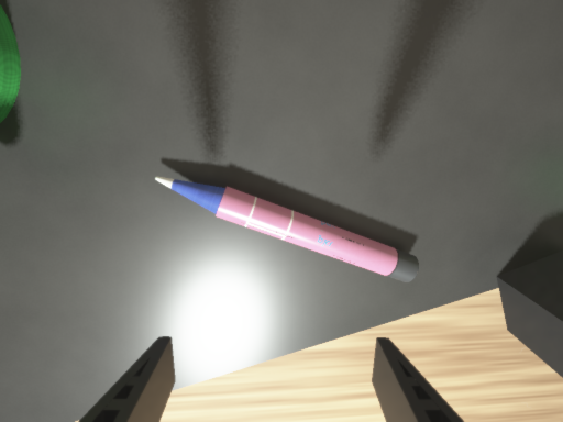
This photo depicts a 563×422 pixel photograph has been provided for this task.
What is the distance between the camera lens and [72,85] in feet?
0.454

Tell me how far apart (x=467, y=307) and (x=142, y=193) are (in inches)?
7.95

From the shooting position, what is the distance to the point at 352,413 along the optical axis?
0.699 feet

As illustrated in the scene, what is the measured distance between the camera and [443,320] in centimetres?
19.5

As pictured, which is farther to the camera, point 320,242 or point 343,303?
point 343,303

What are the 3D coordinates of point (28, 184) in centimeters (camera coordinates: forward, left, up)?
(15.0, 12.2, 1.3)

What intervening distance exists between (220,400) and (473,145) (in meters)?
0.213

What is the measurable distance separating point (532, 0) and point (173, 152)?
18.2 cm

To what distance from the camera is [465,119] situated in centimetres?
15.7

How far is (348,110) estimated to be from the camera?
0.151 meters

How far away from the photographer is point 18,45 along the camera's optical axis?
0.434 ft

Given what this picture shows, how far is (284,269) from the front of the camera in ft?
0.574

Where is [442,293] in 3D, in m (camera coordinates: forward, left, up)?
(0.188, -0.098, -0.050)

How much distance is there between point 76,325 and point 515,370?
28.3cm

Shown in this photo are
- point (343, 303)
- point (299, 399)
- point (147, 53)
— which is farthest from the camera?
point (299, 399)

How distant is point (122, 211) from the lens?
158 mm

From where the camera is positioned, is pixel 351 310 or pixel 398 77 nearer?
pixel 398 77

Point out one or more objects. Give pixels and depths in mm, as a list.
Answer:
- marker (298, 229): 151 mm
